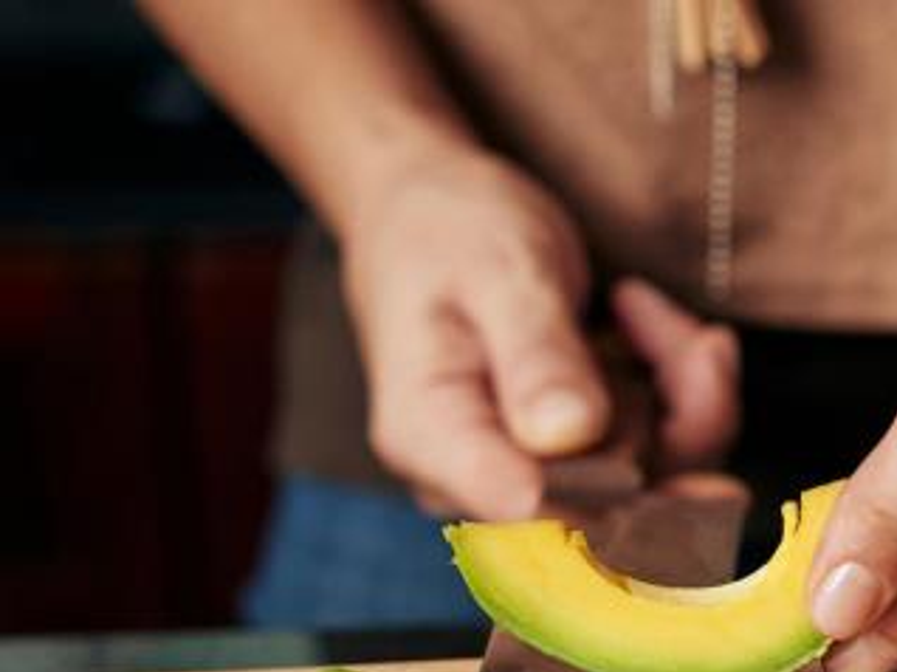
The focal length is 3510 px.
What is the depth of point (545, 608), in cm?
85.6
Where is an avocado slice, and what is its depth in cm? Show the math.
Location: (647, 611)
Edge pixels: (466, 585), (813, 622)
Size in pixels = √((813 - 466)² + (622 - 585)²) = 349 px
True size ≈ 8.6 cm
Depth = focal length · true size / size in pixels = 3510 · 8.6 / 349 = 86.5 cm
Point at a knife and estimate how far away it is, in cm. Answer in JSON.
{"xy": [624, 549], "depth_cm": 92.2}
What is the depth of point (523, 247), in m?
1.06
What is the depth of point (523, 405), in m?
1.01
